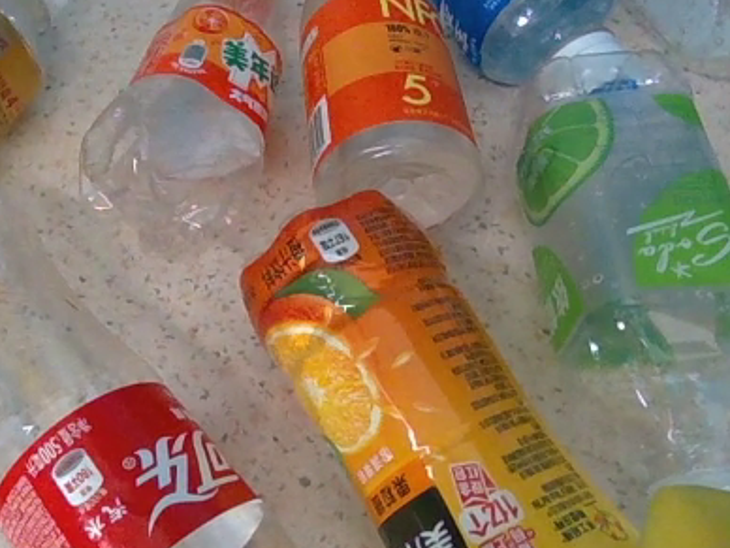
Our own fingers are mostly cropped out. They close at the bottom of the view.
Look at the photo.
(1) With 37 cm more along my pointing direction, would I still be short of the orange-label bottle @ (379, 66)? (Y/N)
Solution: N.
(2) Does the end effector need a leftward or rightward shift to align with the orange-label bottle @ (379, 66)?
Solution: I'm going with right.
